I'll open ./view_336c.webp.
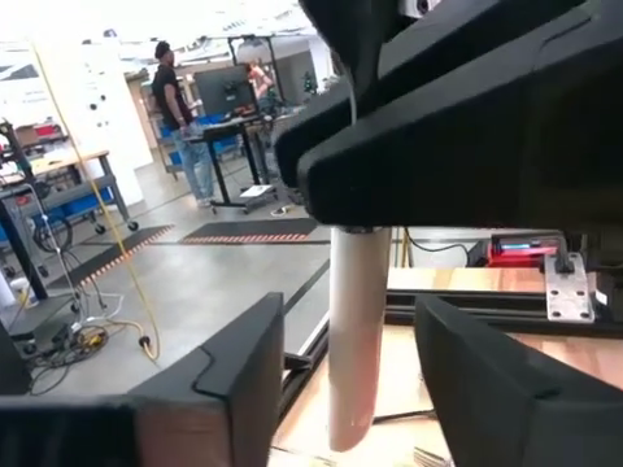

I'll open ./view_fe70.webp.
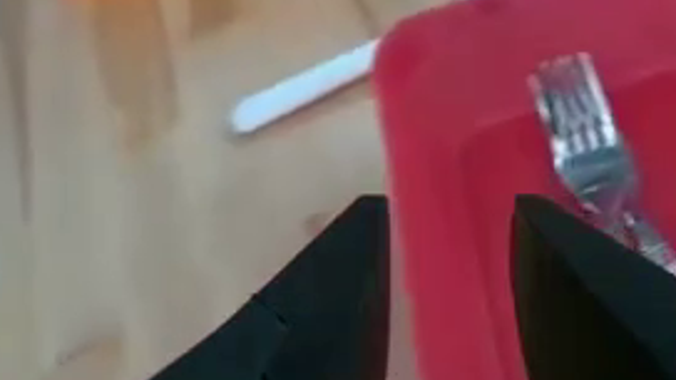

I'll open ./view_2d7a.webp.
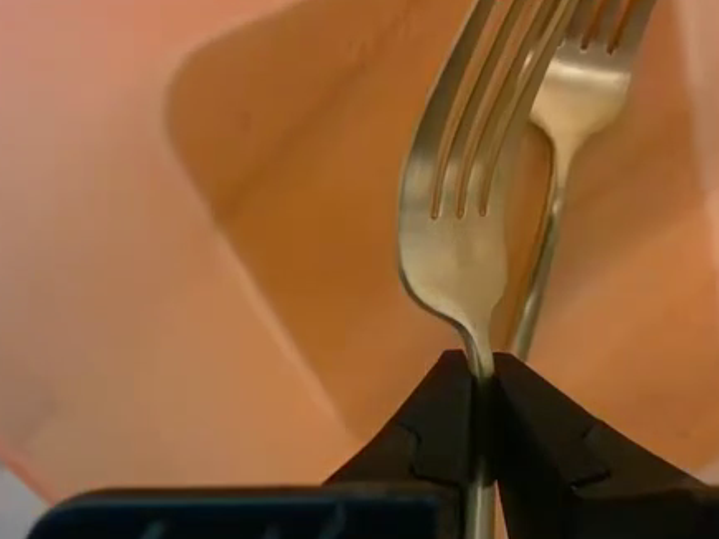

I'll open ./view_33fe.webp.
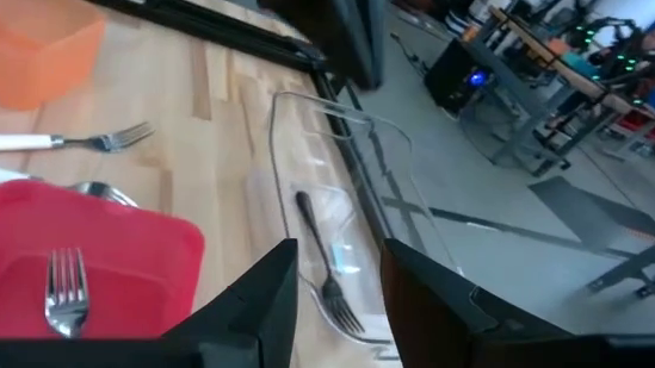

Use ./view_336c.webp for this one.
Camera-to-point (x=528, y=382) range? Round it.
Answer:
6 cm
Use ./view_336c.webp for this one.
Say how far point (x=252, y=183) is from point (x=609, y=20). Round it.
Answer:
521 cm
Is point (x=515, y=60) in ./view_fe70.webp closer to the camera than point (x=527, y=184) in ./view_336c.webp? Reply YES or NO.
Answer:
NO
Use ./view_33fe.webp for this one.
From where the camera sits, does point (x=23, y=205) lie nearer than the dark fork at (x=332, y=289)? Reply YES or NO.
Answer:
YES
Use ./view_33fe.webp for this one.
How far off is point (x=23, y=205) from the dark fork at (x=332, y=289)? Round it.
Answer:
25 cm
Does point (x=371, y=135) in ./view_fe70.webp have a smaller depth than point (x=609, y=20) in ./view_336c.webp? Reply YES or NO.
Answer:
NO
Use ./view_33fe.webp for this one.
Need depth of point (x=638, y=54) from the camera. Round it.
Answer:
291 cm
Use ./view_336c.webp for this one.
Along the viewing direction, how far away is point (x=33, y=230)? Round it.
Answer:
327 cm
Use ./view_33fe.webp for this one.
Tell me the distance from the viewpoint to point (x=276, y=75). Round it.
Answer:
63 cm
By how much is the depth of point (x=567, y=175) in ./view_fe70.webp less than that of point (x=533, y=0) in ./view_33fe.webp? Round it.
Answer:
339 cm
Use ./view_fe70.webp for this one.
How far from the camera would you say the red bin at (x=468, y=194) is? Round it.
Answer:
31 cm
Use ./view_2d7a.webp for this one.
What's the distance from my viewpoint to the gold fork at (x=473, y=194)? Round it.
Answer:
10 cm
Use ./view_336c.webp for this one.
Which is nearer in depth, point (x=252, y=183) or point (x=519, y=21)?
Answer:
point (x=519, y=21)
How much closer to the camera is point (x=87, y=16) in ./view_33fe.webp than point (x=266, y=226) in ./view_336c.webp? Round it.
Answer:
368 cm
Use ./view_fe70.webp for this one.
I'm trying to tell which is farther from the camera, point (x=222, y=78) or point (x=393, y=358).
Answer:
point (x=222, y=78)
